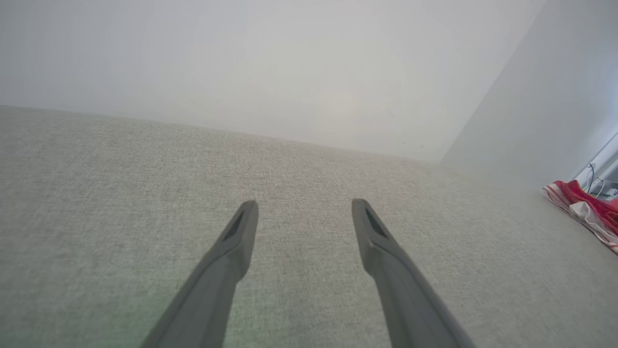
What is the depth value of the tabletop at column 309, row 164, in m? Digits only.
0.218
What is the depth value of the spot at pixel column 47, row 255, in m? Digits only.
0.106
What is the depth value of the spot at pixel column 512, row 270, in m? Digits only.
0.170
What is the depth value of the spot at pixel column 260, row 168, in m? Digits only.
0.196
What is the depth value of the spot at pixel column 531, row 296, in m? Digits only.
0.156
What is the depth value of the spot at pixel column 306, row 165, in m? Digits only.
0.215
